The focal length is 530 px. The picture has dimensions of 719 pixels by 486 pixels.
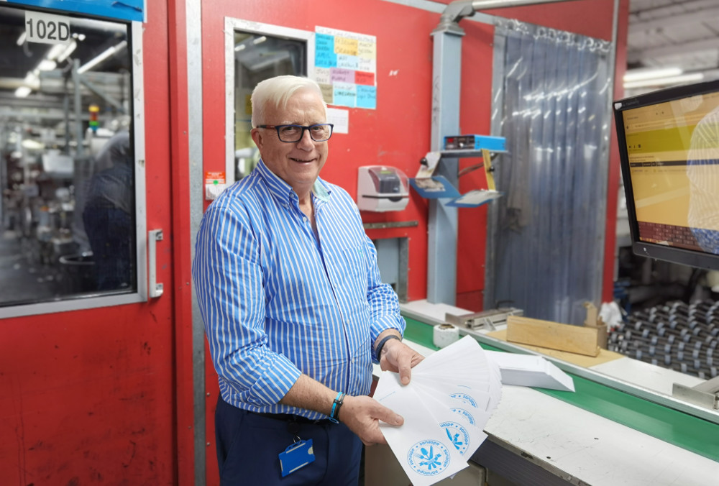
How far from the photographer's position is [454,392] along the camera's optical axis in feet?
4.17

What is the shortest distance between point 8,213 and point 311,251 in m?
6.98

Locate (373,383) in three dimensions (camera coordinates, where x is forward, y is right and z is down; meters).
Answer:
(2.02, 0.05, 0.54)

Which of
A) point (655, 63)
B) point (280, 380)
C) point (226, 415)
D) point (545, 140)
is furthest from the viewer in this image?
point (655, 63)

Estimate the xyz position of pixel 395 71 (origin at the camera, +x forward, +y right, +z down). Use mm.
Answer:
(2703, 182, -878)

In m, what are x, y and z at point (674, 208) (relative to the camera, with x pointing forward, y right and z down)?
(1.48, 0.88, -0.10)

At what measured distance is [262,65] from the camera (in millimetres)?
3496

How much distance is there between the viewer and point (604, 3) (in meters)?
3.55

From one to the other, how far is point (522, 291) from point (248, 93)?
205 cm

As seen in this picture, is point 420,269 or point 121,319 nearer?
point 121,319

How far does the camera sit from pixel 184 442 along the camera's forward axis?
88.9 inches

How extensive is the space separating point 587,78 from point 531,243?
119 centimetres

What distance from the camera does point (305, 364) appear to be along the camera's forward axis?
131 cm

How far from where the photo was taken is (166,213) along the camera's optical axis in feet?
7.09

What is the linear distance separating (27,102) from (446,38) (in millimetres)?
6394

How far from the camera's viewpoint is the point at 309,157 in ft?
4.47

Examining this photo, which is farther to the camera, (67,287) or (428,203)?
(67,287)

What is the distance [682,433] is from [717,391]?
260 millimetres

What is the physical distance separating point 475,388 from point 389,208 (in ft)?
4.74

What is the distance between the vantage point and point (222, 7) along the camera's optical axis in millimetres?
2182

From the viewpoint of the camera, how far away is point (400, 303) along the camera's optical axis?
2.83 meters

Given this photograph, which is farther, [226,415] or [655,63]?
[655,63]

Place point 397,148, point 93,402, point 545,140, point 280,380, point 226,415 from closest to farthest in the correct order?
point 280,380 → point 226,415 → point 93,402 → point 397,148 → point 545,140
